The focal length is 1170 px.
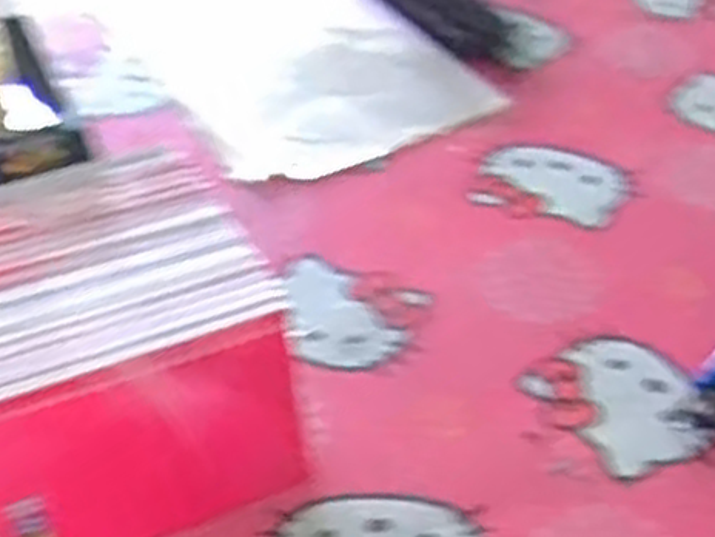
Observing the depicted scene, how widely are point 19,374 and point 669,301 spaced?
330 mm

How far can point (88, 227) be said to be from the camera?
0.492 m

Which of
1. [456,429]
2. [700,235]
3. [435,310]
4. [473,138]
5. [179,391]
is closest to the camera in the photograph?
[179,391]

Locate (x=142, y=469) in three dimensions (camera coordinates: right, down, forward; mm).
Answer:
(-84, 78, 451)

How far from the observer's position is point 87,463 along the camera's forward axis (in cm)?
43.9

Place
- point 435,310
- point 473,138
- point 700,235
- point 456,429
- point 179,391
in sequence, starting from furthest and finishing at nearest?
point 473,138 → point 700,235 → point 435,310 → point 456,429 → point 179,391

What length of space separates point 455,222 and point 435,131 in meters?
0.091

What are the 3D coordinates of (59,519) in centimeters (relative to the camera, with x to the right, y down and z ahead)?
(-11.3, 9.5, 43.9)

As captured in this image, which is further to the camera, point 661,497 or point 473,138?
point 473,138

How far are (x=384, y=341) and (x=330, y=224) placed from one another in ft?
0.307

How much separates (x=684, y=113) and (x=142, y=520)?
429 millimetres

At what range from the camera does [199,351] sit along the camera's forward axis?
0.448 meters

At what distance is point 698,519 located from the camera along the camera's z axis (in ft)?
1.573

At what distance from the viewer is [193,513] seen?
0.465m

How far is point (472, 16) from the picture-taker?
765 millimetres

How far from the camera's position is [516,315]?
1.898 feet

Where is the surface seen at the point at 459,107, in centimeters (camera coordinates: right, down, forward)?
(6.1, -9.6, 70.5)

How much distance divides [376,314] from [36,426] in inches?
7.55

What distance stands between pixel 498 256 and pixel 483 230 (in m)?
0.022

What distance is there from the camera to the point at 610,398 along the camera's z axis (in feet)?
1.736

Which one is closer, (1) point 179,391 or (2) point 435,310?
(1) point 179,391

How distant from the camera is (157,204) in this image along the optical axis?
0.503 meters

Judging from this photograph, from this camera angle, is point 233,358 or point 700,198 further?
point 700,198
